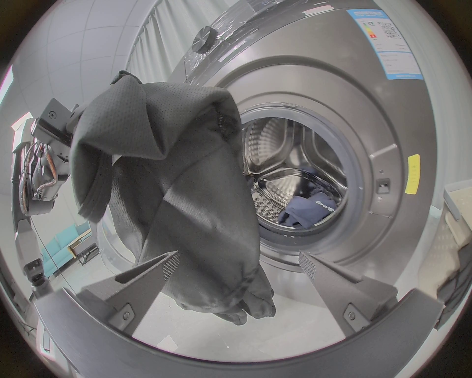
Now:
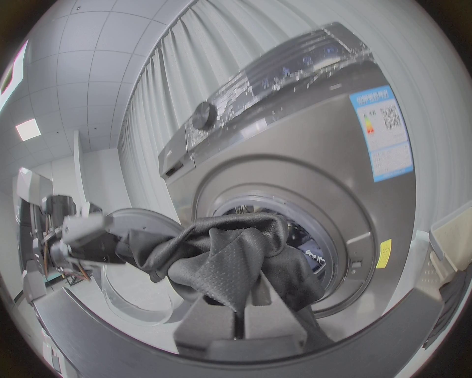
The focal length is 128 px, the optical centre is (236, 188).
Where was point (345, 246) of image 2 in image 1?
[369, 162]
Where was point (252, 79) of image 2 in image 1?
[252, 2]
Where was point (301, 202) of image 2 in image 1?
[314, 106]
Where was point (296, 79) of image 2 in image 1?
out of view
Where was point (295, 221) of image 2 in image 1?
[310, 128]
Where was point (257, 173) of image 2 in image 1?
[262, 82]
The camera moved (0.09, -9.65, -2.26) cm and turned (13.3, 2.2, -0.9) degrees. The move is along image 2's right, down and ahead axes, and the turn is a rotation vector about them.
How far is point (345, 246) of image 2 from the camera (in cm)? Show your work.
In image 1: (369, 162)
Lens distortion: too large to triangulate
Depth ≈ 15.7 cm
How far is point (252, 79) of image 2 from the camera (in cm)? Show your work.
In image 1: (252, 2)
Lens distortion: too large to triangulate
Depth ≈ 16.2 cm
